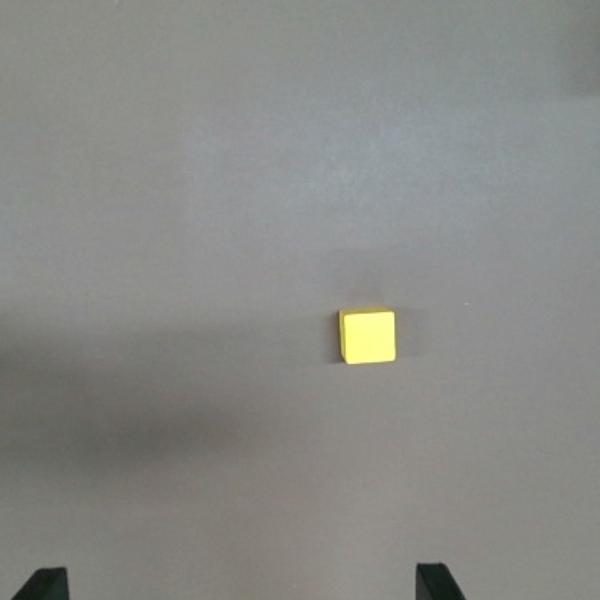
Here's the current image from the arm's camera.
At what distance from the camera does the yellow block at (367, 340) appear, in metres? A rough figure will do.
The camera is 0.58m from the yellow block at (367, 340).

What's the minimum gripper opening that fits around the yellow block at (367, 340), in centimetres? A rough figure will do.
roughly 5cm

